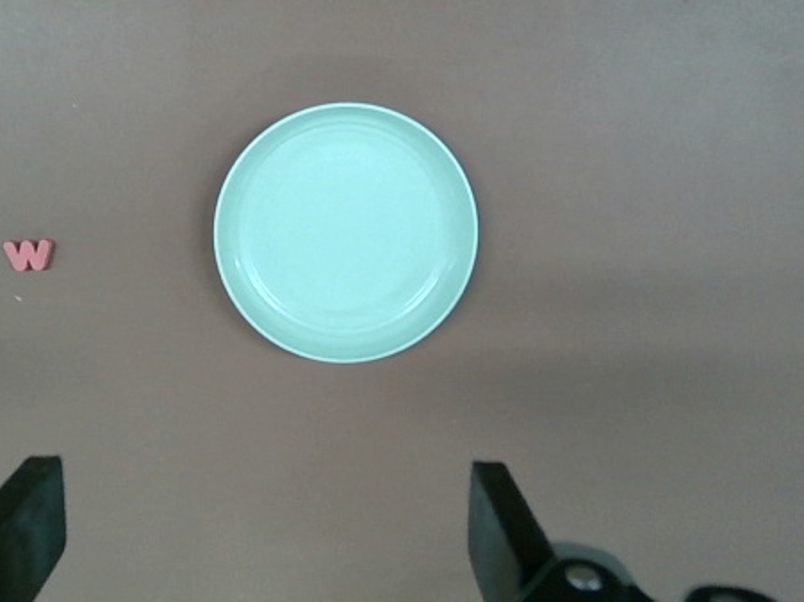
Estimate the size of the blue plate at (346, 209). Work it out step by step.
Real size ≈ 19.8 cm
Opposite edges: (214, 233), (476, 233)
Size in pixels = 476 - 214 = 262 px
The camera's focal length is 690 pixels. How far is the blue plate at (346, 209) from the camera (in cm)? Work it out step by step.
Distance from the camera = focal length · real size / size in pixels = 690 · 19.8 / 262 = 52.1 cm
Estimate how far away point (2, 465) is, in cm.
57.1
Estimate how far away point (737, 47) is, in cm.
52.7
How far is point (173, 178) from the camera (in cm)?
53.6
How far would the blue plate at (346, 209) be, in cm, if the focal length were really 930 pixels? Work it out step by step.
Distance from the camera = focal length · real size / size in pixels = 930 · 19.8 / 262 = 70.3 cm
